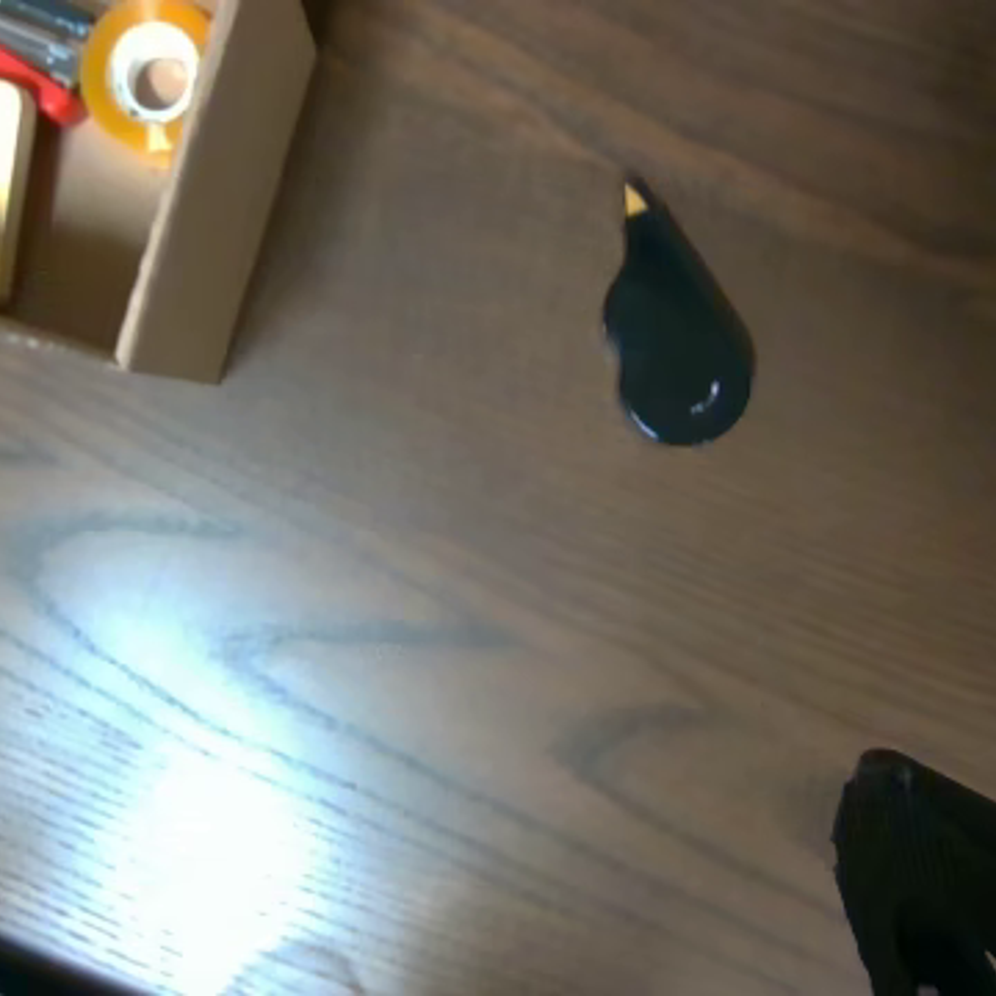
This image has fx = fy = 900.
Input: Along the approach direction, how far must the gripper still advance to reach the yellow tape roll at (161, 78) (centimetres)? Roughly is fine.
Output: 29 centimetres
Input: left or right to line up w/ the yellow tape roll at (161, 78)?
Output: left
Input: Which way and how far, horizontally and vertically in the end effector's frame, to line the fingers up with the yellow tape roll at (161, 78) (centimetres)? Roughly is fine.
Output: left 9 centimetres, up 7 centimetres
